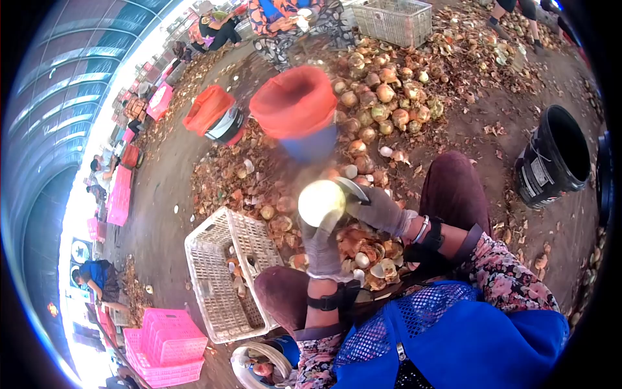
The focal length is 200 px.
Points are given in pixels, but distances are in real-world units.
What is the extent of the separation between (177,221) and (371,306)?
1563 mm

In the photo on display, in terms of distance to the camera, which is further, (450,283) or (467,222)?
(467,222)

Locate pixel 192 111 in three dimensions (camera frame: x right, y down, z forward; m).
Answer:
(-0.805, -0.485, 1.133)

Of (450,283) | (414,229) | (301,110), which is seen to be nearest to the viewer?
(450,283)

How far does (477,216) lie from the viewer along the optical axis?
297 mm

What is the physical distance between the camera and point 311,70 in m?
0.70

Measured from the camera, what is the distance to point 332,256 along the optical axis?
0.35 meters

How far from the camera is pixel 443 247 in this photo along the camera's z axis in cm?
28.2

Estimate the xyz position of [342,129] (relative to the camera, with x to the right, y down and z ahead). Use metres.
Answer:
(0.154, -0.246, 0.905)

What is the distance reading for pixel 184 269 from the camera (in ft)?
3.81

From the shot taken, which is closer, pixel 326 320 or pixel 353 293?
pixel 326 320

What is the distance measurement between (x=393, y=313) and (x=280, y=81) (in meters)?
0.89

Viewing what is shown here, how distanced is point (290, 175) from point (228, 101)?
60.7 centimetres

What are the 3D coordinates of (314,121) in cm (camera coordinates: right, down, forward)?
(2.0, -21.7, 69.6)

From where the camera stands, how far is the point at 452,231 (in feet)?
0.91

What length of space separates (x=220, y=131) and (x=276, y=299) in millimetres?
1079

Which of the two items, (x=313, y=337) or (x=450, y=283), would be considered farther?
(x=313, y=337)

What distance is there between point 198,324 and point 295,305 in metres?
1.13

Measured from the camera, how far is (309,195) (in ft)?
1.16

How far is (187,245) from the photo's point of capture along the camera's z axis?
0.81 metres

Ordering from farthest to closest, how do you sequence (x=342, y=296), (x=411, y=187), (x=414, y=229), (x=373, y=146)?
(x=373, y=146)
(x=411, y=187)
(x=342, y=296)
(x=414, y=229)

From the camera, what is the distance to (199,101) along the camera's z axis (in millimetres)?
1118

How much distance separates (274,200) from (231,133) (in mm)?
564
